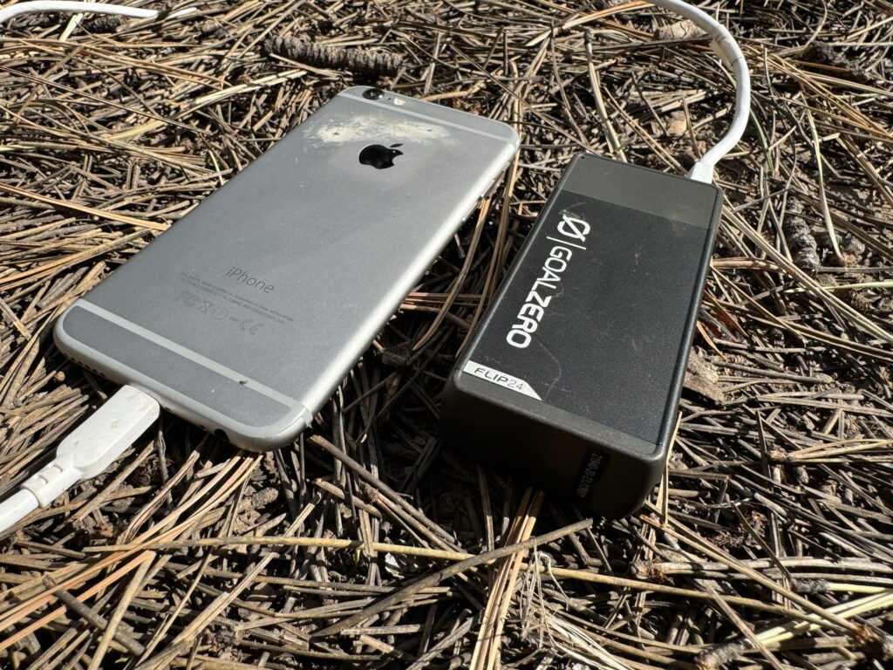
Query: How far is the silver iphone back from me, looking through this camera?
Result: 233 millimetres
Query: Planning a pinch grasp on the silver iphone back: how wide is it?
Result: 59 millimetres
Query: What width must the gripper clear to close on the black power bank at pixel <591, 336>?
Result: 48 millimetres
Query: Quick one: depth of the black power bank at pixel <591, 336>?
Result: 207 millimetres
